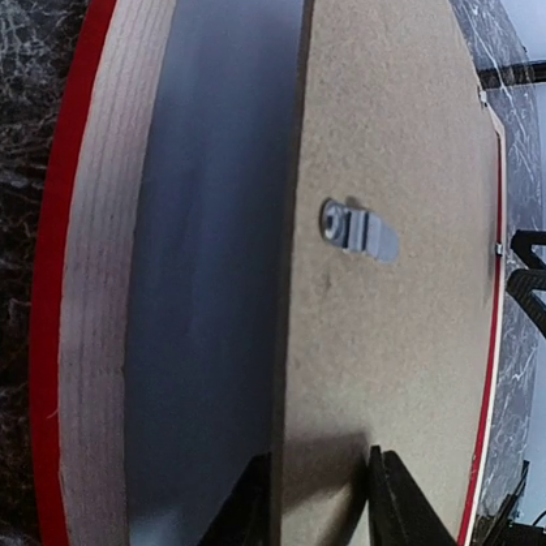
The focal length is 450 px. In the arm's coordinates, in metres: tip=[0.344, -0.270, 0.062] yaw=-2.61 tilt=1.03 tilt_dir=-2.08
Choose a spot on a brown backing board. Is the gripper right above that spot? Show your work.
Brown backing board: pixel (382, 360)
Going straight down, the gripper lands at: (201, 428)
Error right in the image ≈ 0.009 m
Error up in the image ≈ 0.026 m
Image right, in the arm's axes = (cos(yaw), sin(yaw)) = (cos(-2.61), sin(-2.61)) = (-0.862, -0.507)
Image up, in the arm's axes = (-sin(yaw), cos(yaw)) = (0.507, -0.862)
Move = error right × image right + error up × image up = 0.009 × (-0.862, -0.507) + 0.026 × (0.507, -0.862) = (0.005, -0.027) m
Target = tip + move = (0.344, -0.270) + (0.005, -0.027) = (0.349, -0.297) m
Length of the move = √(0.005² + (-0.027)²) = 0.027 m
Lined up (within 0.02 m)? 0.027 ≥ 0.02, so no
